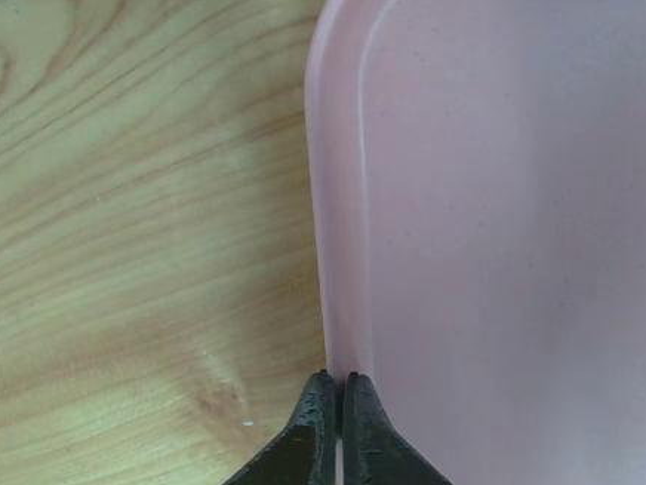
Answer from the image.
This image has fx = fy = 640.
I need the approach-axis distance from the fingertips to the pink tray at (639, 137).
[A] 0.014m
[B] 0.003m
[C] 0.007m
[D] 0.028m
D
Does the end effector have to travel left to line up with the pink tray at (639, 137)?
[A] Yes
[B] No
B
